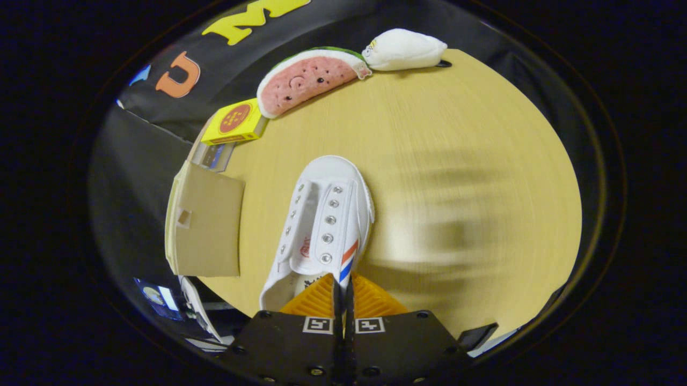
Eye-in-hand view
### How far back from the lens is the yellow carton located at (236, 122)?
roughly 39.5 cm

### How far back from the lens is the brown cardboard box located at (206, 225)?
roughly 25.6 cm

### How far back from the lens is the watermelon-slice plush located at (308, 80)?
roughly 28.0 cm

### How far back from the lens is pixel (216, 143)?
roughly 41.4 cm

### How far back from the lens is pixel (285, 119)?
roughly 37.9 cm

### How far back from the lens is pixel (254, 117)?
roughly 38.8 cm

